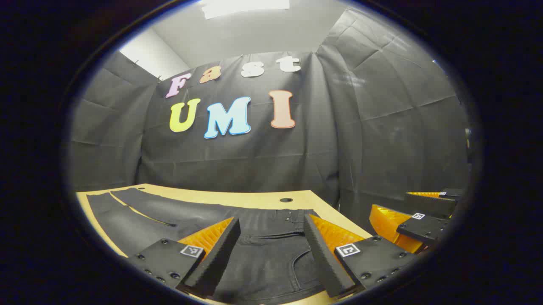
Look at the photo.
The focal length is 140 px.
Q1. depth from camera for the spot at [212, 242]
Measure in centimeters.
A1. It's roughly 7.7 centimeters from the lens.

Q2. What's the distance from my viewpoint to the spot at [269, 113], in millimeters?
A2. Estimated at 925 millimeters.

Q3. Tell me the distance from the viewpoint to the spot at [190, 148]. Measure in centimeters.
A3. Depth: 90.5 centimeters.

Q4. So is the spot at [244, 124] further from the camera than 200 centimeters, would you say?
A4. No.

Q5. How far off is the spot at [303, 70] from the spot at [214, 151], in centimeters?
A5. Best guess: 104.7 centimeters.

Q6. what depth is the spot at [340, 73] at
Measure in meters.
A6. I'd estimate 0.733 meters.

